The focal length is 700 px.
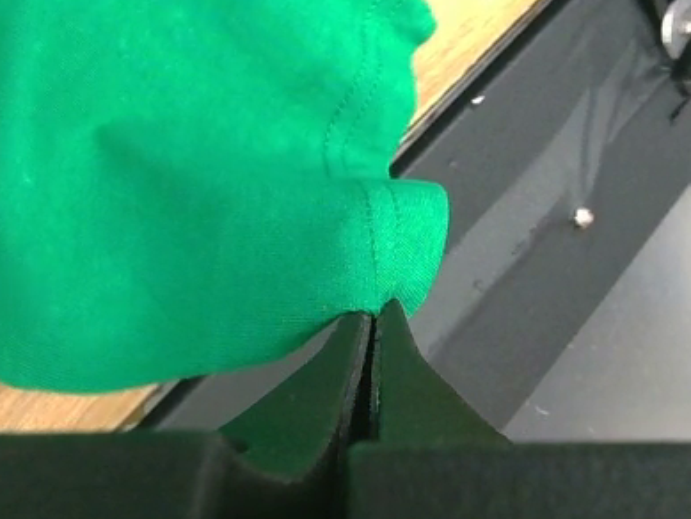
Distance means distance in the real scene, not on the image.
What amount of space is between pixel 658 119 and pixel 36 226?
261mm

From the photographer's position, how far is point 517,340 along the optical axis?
289 millimetres

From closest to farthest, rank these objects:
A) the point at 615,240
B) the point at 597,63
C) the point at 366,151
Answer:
the point at 366,151 < the point at 597,63 < the point at 615,240

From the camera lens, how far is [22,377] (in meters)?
0.182

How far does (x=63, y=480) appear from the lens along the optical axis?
0.113ft

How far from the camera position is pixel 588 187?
0.291 meters

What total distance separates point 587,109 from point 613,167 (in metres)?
0.032

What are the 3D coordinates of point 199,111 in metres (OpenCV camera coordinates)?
(-0.039, -0.040, 0.191)

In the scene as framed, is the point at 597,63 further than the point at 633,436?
No

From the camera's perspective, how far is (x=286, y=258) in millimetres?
166

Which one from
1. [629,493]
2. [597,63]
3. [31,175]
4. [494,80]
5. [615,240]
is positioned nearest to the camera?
[629,493]

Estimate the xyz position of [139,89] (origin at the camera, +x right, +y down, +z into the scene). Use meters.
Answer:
(-0.053, -0.044, 0.184)

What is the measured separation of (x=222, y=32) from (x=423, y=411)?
0.140 m

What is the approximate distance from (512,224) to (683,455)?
0.248 m

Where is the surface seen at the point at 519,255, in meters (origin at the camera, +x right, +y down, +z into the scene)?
(0.071, -0.002, 0.279)

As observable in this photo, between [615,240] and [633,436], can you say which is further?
[633,436]

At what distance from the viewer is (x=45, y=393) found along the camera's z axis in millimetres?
198

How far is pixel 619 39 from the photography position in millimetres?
283

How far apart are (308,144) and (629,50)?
0.166 m

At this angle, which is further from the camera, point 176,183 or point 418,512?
point 176,183

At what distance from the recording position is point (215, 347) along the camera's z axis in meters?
0.179

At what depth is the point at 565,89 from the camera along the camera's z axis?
0.274 m

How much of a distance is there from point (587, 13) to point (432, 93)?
85mm
